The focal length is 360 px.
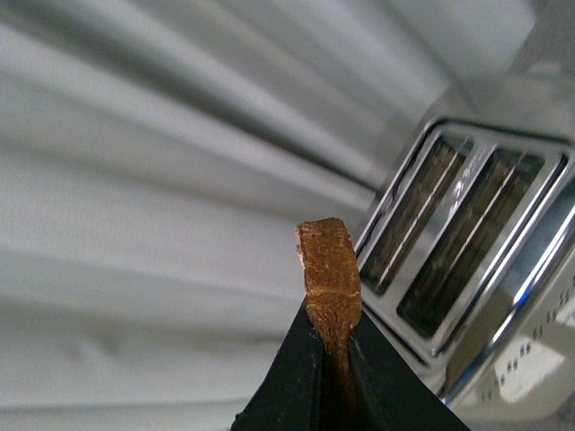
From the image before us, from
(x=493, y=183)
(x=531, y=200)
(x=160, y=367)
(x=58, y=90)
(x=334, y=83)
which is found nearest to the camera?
(x=531, y=200)

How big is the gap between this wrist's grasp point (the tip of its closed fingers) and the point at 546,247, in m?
0.169

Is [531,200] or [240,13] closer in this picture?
[531,200]

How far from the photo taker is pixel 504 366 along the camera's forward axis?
8.66 inches

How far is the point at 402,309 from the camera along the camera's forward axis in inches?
10.35

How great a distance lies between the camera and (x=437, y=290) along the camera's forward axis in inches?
9.75

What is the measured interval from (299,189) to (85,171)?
0.725 feet

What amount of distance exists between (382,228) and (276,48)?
23.4cm

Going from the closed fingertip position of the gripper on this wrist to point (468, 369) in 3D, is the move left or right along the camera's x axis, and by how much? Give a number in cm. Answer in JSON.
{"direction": "right", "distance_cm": 10.2}

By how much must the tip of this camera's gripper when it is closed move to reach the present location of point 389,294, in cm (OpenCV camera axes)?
(7.1, 3.5, 17.6)

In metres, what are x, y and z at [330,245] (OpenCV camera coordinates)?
(0.011, 0.007, 0.095)

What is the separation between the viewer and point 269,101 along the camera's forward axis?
1.195ft

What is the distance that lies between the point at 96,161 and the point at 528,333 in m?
0.356

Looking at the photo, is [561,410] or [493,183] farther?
[561,410]

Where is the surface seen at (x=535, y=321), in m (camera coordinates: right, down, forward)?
(0.147, 0.060, 0.211)

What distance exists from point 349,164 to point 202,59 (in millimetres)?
208

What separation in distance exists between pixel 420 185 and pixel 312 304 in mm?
242

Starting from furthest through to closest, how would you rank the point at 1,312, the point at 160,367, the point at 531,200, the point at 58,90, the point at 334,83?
the point at 334,83 → the point at 160,367 → the point at 1,312 → the point at 58,90 → the point at 531,200

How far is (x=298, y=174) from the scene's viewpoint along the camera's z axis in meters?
0.404

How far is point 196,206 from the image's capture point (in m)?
0.362

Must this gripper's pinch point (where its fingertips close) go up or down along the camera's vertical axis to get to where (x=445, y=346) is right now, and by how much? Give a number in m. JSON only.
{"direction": "down", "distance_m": 0.059}

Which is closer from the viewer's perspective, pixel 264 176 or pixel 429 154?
pixel 429 154

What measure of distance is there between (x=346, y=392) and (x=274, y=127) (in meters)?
0.343

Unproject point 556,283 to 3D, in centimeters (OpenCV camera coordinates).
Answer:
(15.4, 3.6, 20.3)

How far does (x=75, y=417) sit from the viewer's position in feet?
1.204

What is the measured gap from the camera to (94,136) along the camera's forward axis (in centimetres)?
31.6

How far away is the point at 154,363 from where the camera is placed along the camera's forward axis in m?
0.399
